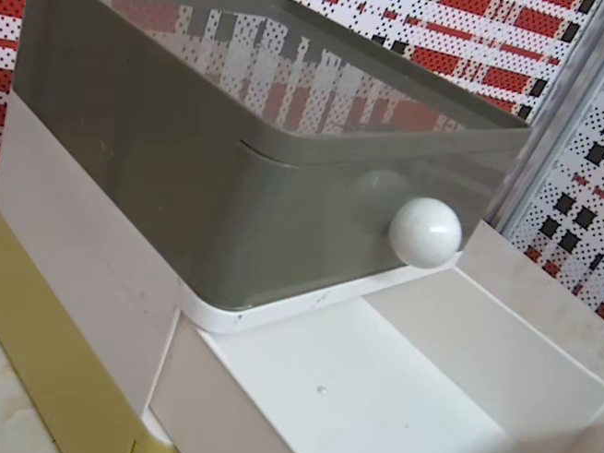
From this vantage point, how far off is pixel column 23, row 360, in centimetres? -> 33.8 centimetres or so.
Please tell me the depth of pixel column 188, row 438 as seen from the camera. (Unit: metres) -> It's about 0.253 metres away.
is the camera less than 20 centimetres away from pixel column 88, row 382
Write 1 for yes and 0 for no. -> 0
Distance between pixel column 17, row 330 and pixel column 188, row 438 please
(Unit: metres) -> approx 0.151 metres
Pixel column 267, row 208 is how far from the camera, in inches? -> Approximately 8.6 inches.
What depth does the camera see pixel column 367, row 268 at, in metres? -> 0.298 metres.
